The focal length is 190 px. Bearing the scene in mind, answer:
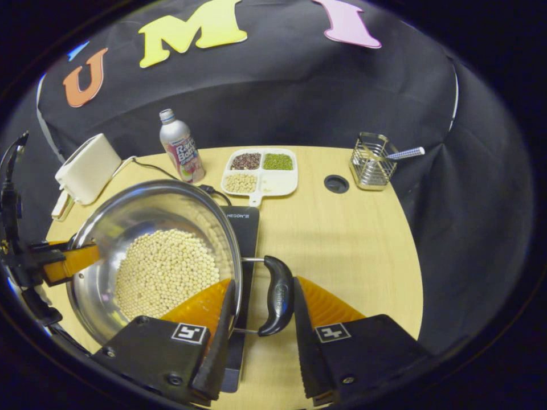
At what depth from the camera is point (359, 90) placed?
1.249ft

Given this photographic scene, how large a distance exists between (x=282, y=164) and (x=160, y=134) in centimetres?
26.7

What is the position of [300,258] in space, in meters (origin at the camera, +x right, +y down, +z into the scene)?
(0.041, 0.090, 0.262)

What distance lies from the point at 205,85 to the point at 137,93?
0.252 meters

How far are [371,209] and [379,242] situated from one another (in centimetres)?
7.6

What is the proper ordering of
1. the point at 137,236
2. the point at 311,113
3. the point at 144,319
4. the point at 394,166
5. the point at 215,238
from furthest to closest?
the point at 311,113, the point at 394,166, the point at 137,236, the point at 215,238, the point at 144,319

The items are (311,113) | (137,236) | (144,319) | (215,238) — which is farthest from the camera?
(311,113)

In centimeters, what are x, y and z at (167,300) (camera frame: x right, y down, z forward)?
(-12.2, 12.9, 16.2)

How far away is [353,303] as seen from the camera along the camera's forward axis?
0.208 metres

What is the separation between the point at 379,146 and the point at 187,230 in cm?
39.8

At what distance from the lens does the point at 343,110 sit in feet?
1.468

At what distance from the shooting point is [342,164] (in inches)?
15.69

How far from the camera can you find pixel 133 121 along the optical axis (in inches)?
17.60

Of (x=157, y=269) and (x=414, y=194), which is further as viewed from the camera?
(x=414, y=194)

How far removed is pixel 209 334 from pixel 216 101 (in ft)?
1.889

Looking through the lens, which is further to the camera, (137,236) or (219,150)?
(219,150)

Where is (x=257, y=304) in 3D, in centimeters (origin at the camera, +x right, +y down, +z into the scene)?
(-1.8, 14.8, 20.8)

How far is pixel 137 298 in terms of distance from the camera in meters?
0.161

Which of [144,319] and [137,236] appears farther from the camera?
[137,236]

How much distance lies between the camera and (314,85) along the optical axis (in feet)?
1.286

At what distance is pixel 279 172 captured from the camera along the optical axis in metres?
0.378

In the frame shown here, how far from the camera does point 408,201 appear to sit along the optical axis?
67.3cm

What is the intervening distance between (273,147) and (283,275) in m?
0.405
